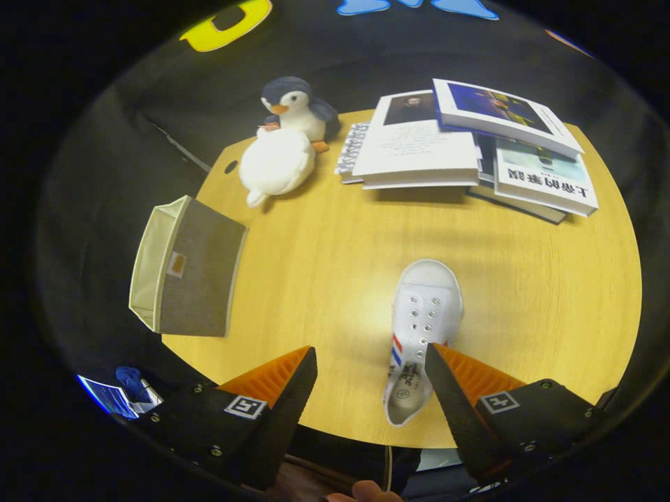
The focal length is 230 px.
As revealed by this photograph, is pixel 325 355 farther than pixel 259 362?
No

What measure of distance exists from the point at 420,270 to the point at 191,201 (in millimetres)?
399

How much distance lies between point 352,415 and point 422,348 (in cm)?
18.8

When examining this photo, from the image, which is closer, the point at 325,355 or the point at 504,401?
the point at 504,401

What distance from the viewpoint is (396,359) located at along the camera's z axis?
0.752ft

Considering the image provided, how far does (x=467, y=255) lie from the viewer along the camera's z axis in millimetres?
284

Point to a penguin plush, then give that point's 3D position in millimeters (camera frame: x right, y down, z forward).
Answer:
(297, 104), at (-87, -329, 360)

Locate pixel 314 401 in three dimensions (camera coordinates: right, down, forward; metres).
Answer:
(-0.045, 0.280, 0.298)

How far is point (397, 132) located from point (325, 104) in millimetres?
201

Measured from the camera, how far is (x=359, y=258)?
14.03 inches

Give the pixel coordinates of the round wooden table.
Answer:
(335, 236)

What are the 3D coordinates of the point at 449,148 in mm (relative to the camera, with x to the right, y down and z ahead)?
(146, -162, 251)

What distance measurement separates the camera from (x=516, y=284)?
0.24 meters

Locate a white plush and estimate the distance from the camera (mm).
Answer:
(275, 164), 386 mm

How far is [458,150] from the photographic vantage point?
0.792ft

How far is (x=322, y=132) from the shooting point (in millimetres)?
460

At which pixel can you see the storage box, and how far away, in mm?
[185, 276], 346 mm

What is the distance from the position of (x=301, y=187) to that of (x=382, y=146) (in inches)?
8.73

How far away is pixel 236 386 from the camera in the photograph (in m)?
0.09

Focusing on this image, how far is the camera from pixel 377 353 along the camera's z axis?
0.948ft
